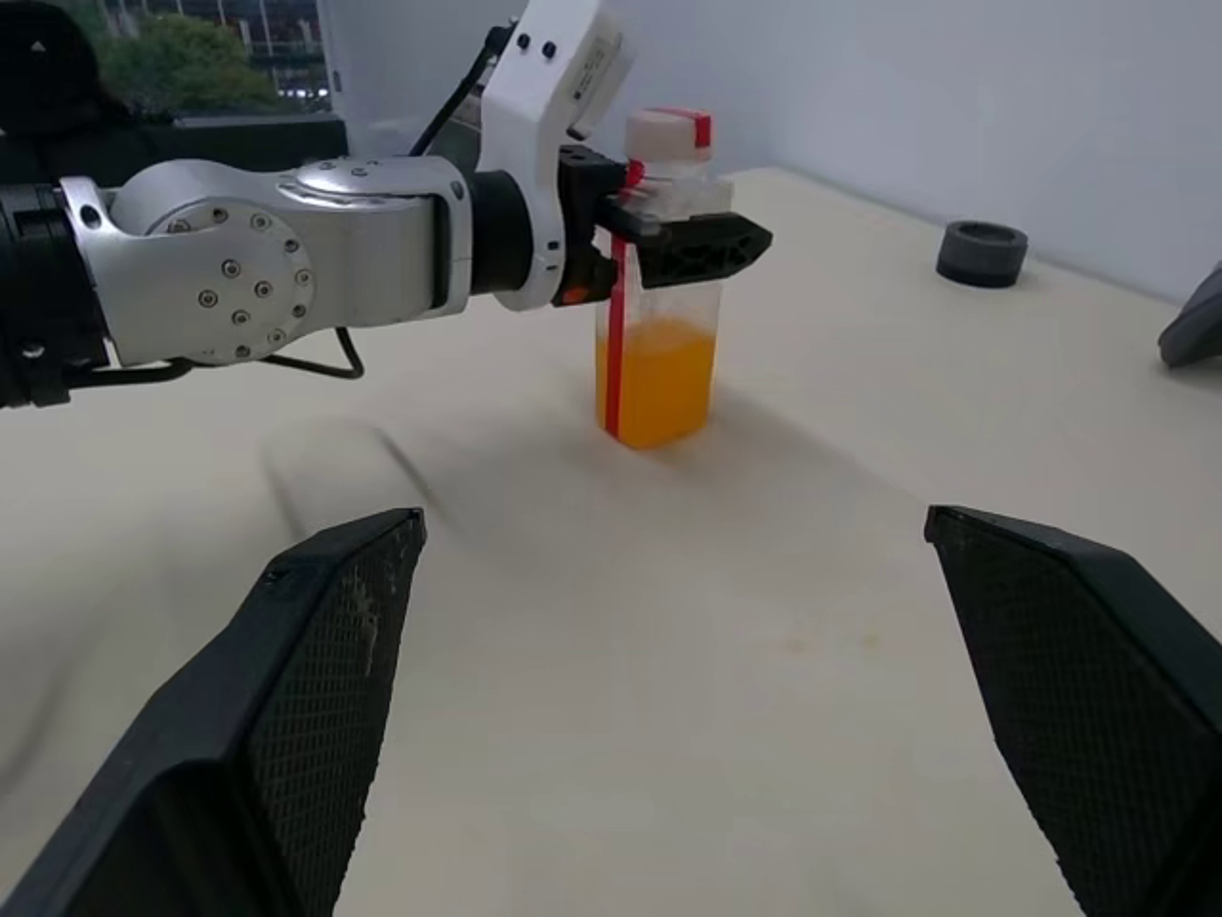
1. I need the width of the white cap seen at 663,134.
2.4 cm
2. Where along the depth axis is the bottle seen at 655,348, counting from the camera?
36.7 cm
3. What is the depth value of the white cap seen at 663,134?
30.9 cm
